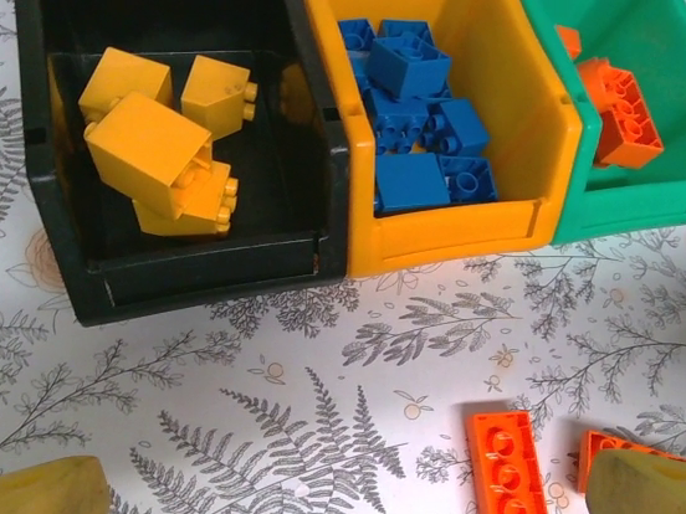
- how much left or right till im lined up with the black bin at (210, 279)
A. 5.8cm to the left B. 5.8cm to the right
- A. 5.8cm to the left
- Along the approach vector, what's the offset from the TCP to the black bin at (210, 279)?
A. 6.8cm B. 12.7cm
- B. 12.7cm
